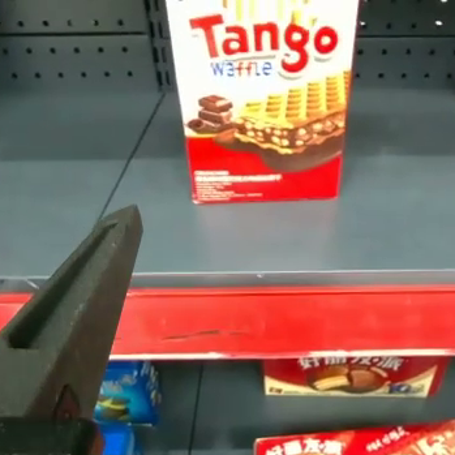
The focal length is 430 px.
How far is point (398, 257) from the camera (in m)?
0.230
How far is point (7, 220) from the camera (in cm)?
26.3
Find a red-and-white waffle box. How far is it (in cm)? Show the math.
Pixel: (261, 95)
Edges: (180, 101), (348, 101)
Size in pixels = 348 - 180 = 168 px
Actual size ~ 9.3 cm
Depth = focal length * actual size / size in pixels = 430 * 9.3 / 168 = 23.8 cm
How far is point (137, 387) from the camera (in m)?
0.502
